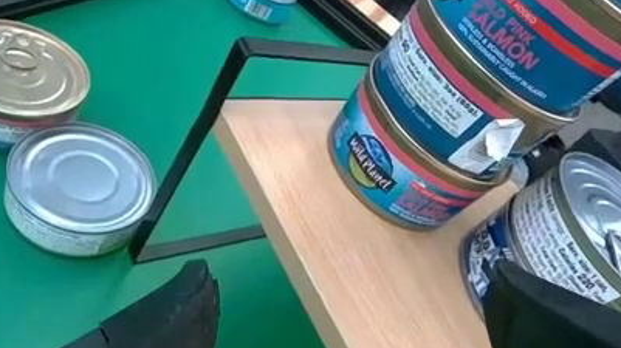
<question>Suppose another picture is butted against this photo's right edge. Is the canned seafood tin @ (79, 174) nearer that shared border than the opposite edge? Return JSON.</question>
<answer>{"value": "no"}</answer>
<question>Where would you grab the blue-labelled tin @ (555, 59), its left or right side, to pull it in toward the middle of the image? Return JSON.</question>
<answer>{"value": "left"}</answer>
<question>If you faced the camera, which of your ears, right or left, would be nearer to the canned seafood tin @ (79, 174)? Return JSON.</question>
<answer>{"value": "right"}</answer>
